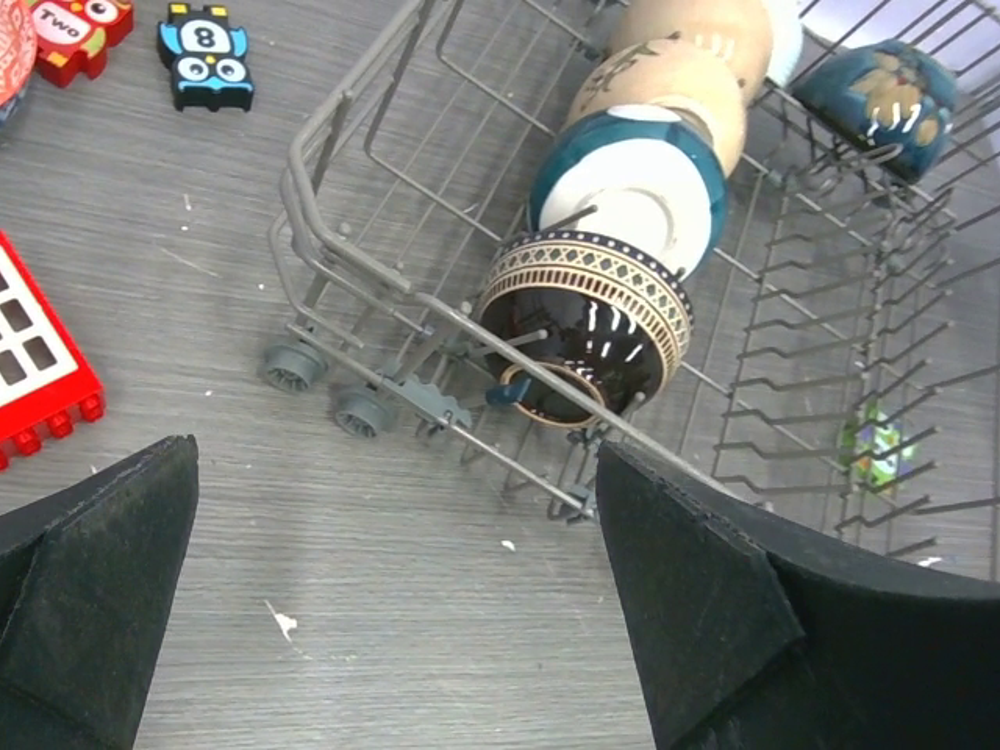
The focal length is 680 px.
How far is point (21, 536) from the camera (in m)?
0.09
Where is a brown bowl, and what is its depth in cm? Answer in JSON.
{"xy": [666, 74], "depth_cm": 40.2}
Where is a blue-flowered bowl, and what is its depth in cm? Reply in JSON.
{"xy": [877, 92], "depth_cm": 48.0}
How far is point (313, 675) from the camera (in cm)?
34.0
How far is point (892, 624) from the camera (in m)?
0.06
